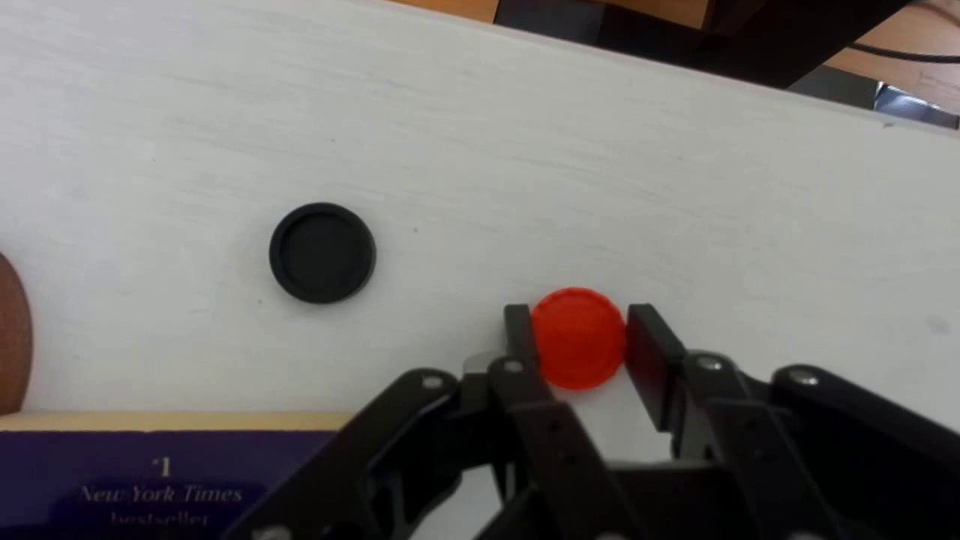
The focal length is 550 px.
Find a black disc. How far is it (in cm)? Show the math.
Position in the image: (322, 253)
Edge pixels: (269, 253), (375, 253)
Size in pixels = 375 - 269 = 106 px
Actual size ≈ 3.2 cm
Depth = focal length · actual size / size in pixels = 550 · 3.2 / 106 = 16.6 cm
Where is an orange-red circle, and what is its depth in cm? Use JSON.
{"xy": [578, 343], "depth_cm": 16.7}
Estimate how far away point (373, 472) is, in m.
0.092
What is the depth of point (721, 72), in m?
0.673
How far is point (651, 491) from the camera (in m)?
0.090
